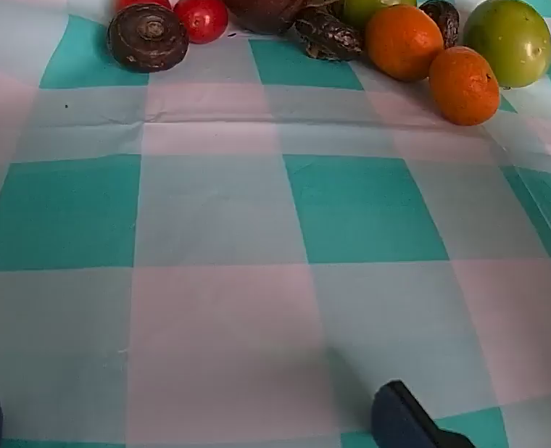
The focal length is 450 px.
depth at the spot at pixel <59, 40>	0.208 meters
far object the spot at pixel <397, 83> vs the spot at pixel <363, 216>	The spot at pixel <397, 83>
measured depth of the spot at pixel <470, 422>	0.119 meters
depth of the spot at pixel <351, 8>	0.249 meters
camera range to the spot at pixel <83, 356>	0.114 meters
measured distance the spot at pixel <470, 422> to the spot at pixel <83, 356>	0.118 meters
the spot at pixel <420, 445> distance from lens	0.085 meters
